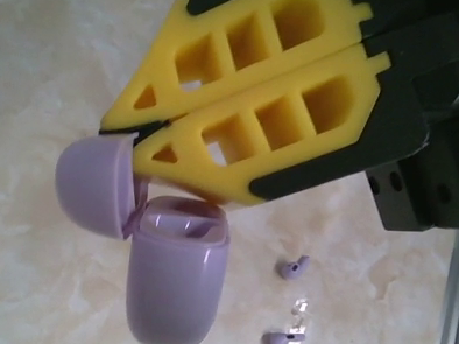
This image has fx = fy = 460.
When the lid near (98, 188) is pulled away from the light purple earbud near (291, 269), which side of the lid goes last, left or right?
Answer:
Right.
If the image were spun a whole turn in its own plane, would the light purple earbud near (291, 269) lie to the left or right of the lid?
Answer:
Right.
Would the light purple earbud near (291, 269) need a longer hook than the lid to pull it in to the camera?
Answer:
Yes.
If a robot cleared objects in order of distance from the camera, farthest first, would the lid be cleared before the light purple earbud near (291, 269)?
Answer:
No.
